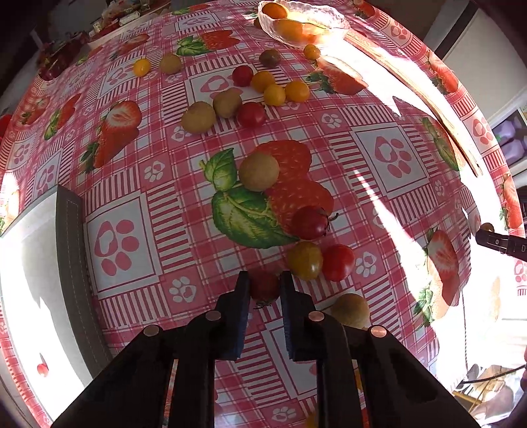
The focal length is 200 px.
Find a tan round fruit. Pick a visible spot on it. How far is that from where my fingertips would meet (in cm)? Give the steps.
Where the fingertips would meet: at (265, 277), depth ≈ 13.1 cm
Tan round fruit: at (259, 171), depth ≈ 12.1 cm
Ahead = object depth - fingertip depth = 12.1 - 13.1 = -1.0 cm
Right of the fingertips ≈ -0.4 cm
Down from the fingertips ≈ -6.7 cm
Distance = sqrt(ahead^2 + right^2 + down^2) = sqrt((-1.0)^2 + (-0.4)^2 + (-6.7)^2) = 6.8 cm
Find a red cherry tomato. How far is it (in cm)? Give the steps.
Position in the image: (263, 287)
Opposite edges: (263, 269), (265, 305)
Size in pixels = sqrt((265 - 263)^2 + (305 - 269)^2) = 36 px
Physical size ≈ 2.2 cm
Depth = focal length * physical size / size in pixels = 200 * 2.2 / 36 = 12.2 cm
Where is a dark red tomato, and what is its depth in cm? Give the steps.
Position in the image: (309, 222)
Opposite edges: (291, 221), (328, 225)
Size in pixels = sqrt((328 - 291)^2 + (225 - 221)^2) = 37 px
Physical size ≈ 2.3 cm
Depth = focal length * physical size / size in pixels = 200 * 2.3 / 37 = 12.4 cm
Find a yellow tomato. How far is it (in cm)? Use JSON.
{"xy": [305, 260], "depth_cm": 11.8}
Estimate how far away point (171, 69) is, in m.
0.155
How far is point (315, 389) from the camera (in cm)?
11.1
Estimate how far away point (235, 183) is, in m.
0.140
